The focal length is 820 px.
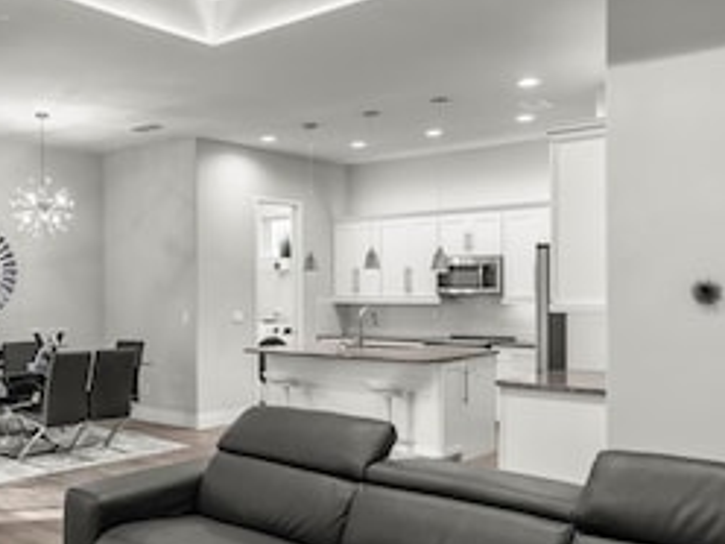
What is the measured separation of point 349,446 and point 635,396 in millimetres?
1753

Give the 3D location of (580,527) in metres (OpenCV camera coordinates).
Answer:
(0.65, 0.80, 2.66)

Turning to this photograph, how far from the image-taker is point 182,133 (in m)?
7.99

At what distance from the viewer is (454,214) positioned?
9400mm

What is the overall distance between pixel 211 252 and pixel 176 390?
1.48 m

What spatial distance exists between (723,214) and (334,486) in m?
2.28

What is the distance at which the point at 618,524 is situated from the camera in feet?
8.48

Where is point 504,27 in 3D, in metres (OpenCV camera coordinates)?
(0.79, -1.44, 5.09)

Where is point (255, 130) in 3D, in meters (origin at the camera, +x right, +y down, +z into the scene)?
(-1.09, -1.38, 7.96)

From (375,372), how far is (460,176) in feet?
12.4

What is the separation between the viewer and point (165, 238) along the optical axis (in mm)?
8415

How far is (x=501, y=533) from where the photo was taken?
272cm

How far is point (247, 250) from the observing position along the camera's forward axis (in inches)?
344

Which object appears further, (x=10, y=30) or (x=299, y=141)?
(x=299, y=141)

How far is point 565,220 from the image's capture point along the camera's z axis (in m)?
5.14

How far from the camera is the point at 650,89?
4.32m

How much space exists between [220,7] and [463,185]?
16.4ft

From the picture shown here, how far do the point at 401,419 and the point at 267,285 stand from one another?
4292mm

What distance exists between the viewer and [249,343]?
8.88 metres
